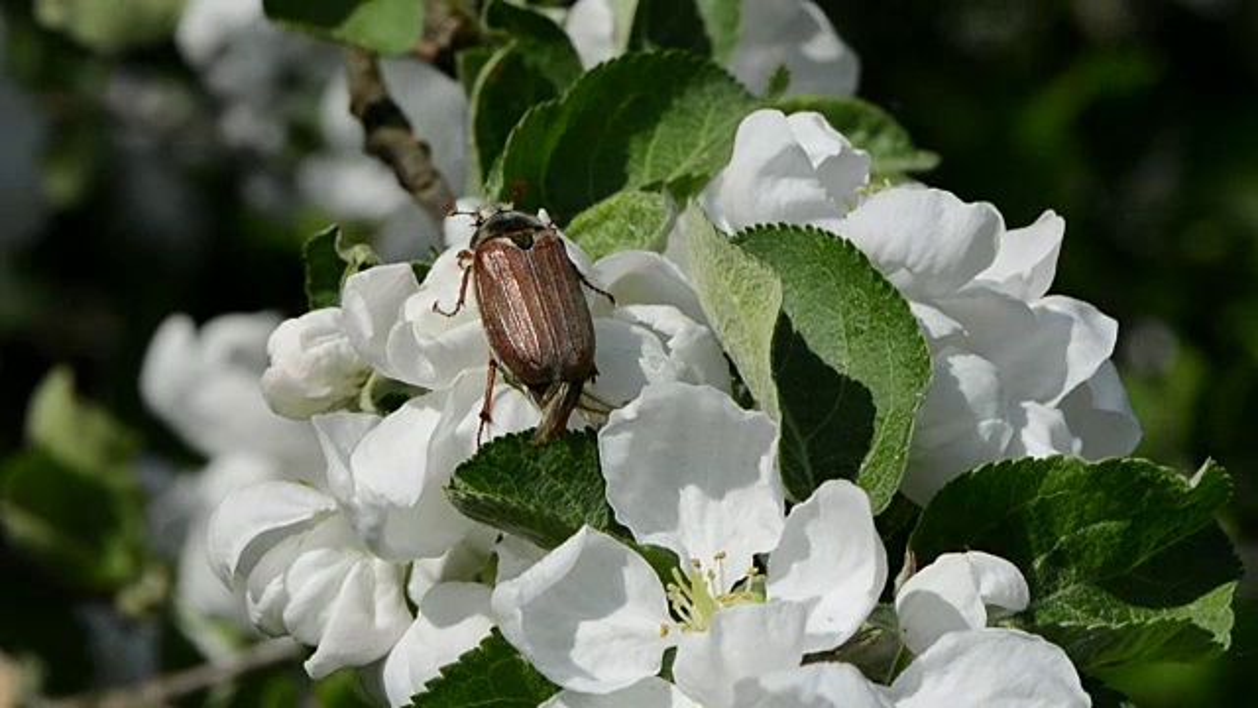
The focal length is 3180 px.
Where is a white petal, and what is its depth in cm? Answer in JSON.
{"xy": [694, 474], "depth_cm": 36.6}
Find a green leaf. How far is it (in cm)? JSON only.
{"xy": [1099, 553], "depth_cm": 37.2}
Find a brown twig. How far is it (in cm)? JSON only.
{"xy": [394, 136], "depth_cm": 47.3}
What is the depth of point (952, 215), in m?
0.38
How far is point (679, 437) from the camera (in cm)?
36.4
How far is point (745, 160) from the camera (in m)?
0.39
